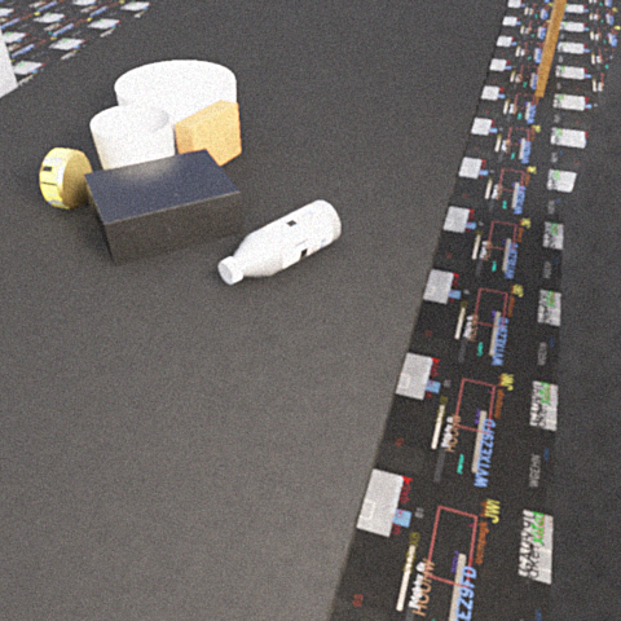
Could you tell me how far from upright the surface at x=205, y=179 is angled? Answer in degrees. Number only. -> 90
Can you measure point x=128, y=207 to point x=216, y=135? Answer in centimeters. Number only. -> 25.6
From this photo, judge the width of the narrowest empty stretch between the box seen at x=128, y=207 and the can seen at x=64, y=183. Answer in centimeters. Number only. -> 2.6
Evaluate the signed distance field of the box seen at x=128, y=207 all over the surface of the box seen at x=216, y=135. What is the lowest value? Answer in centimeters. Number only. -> 3.1
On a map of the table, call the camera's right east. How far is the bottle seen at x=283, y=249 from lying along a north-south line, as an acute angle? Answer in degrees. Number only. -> 47
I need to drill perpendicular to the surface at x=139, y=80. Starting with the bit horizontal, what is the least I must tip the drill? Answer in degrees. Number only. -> 1
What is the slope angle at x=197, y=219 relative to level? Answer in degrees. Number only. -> 90
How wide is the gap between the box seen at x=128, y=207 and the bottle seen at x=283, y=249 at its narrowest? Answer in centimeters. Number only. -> 6.0
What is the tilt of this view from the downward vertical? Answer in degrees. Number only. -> 49
